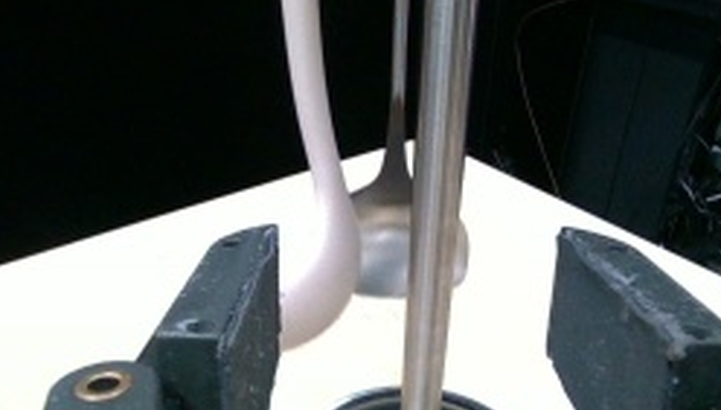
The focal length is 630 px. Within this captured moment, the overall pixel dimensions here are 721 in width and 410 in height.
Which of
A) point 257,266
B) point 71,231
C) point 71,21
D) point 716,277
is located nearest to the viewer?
point 257,266

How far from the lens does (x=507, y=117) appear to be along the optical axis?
152.6cm

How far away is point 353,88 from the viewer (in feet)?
4.405

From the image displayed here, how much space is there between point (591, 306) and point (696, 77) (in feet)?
4.293

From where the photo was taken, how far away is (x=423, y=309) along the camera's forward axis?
26.2cm

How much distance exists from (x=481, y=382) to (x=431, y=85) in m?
0.232

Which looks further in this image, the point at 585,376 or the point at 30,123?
the point at 30,123

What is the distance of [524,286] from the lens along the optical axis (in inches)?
18.90

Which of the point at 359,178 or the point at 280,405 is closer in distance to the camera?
the point at 280,405

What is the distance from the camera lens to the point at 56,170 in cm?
104.9

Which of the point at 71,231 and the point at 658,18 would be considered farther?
the point at 658,18

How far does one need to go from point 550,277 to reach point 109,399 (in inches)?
18.25

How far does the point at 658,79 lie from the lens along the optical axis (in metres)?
1.270

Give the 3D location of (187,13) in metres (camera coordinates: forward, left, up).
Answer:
(1.075, 0.293, 0.324)

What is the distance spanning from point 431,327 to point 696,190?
147.0 cm

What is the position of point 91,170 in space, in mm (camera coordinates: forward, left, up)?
(1084, 463, 60)

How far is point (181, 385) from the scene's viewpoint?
0.069m

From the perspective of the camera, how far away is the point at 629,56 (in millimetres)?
1297

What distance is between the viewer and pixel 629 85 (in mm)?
1319

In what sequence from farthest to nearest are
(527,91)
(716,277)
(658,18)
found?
(527,91), (658,18), (716,277)

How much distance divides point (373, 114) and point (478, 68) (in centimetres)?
27.7

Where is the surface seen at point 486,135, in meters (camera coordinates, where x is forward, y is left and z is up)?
(1.516, -0.301, 0.165)

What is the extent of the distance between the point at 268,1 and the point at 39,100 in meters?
0.429
